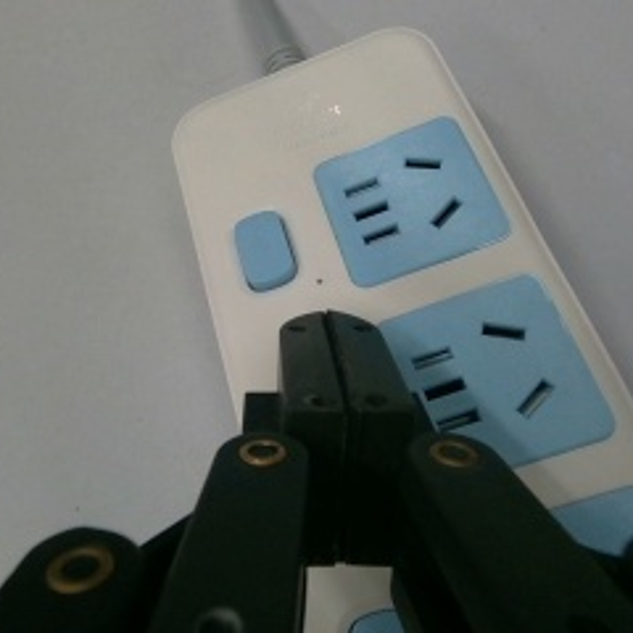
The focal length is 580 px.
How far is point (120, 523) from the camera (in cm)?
14.4
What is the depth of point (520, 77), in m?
0.160
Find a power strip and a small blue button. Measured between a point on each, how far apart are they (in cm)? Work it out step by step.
Power strip: at (362, 217), depth ≈ 12.5 cm
Small blue button: at (267, 262), depth ≈ 12.5 cm
Difference in the image plane ≈ 2.3 cm
Depth difference = 12.5 − 12.5 = 0.0 cm
Straight-line distance = √(difference in the image plane² + depth difference²) = √(2.3² + 0.0²) = 2.3 cm
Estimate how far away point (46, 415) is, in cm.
16.1
